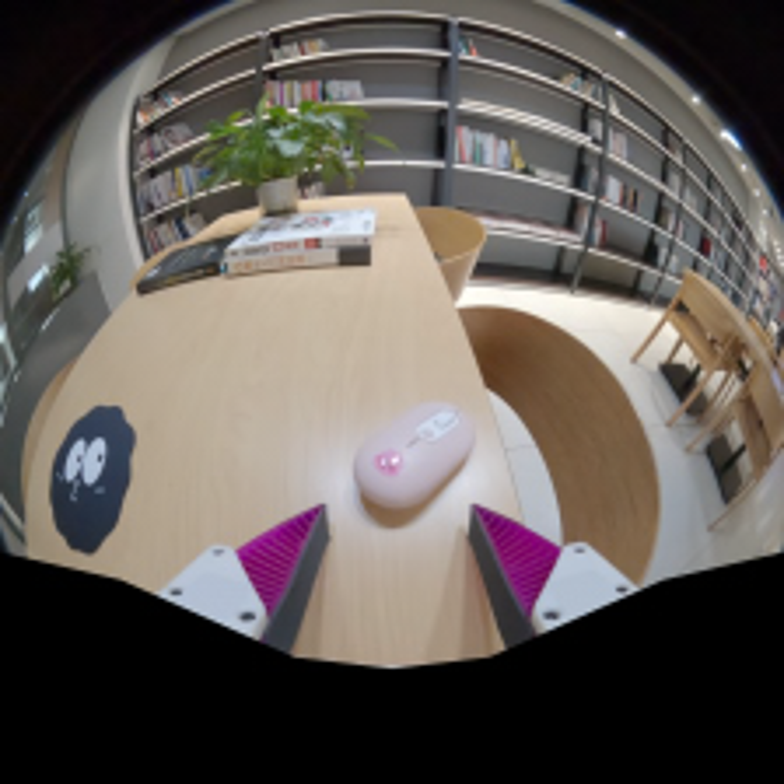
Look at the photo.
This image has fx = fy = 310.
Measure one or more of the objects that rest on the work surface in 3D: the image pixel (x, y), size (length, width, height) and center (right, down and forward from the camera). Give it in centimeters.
- pink computer mouse: [411, 456], [9.4, 5.3, 3.6], [1.8, 4.8, 21.9] cm

